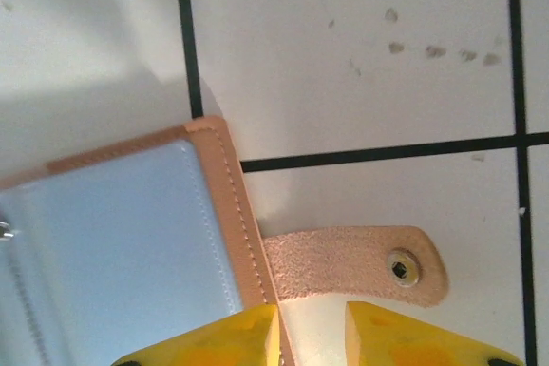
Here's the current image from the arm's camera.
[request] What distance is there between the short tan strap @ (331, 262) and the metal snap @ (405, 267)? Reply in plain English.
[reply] My estimate is 2.3 centimeters.
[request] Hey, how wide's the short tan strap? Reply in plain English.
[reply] 2.2 centimeters or so.
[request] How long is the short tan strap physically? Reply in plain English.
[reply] It measures roughly 5.5 centimeters.
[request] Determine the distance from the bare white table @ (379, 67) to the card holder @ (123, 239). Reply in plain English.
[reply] I'd say 9.7 centimeters.
